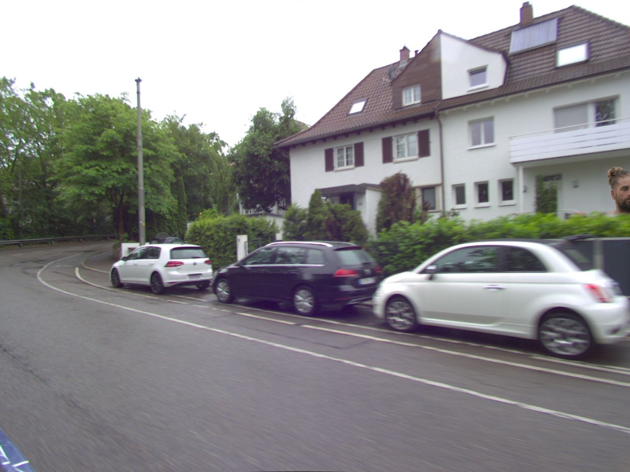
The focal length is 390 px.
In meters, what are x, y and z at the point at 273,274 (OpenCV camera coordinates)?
(-0.89, 0.80, 8.41)

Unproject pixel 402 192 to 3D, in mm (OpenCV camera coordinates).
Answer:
(3071, -1483, 14007)

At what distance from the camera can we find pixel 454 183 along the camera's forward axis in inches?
732

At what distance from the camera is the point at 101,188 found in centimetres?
2255

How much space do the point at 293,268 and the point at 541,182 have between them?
11830mm

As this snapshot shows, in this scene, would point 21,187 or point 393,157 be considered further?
point 21,187

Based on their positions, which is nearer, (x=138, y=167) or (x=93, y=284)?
(x=93, y=284)

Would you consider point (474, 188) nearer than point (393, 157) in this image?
Yes

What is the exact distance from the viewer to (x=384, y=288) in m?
6.78

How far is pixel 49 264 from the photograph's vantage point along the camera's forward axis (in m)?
25.4

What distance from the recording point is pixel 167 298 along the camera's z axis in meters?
11.3

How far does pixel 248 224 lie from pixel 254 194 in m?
14.8

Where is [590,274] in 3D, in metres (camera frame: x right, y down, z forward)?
(3.49, 0.48, 5.13)

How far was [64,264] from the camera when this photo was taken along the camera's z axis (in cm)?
2577

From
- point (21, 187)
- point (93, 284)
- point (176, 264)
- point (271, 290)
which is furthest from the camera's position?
point (21, 187)

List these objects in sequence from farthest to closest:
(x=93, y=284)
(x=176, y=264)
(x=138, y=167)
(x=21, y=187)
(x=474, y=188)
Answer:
(x=21, y=187) → (x=138, y=167) → (x=474, y=188) → (x=93, y=284) → (x=176, y=264)

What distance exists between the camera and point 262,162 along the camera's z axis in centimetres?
2753

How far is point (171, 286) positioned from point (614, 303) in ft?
32.2

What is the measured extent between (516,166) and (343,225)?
8071 mm

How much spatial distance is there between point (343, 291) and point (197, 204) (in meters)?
41.0

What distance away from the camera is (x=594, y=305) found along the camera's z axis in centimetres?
484

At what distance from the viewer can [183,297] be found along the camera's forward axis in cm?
1119

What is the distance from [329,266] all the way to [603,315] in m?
4.23
